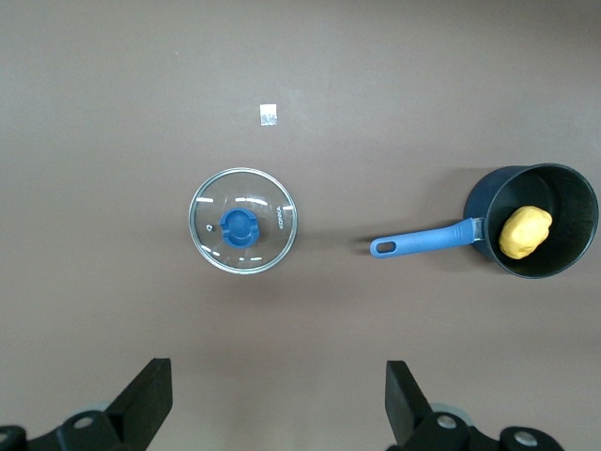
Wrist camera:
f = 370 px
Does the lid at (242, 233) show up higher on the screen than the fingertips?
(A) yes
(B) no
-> A
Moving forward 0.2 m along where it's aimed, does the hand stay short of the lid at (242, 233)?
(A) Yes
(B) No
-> A
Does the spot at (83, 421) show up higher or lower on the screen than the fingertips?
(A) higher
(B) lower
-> B
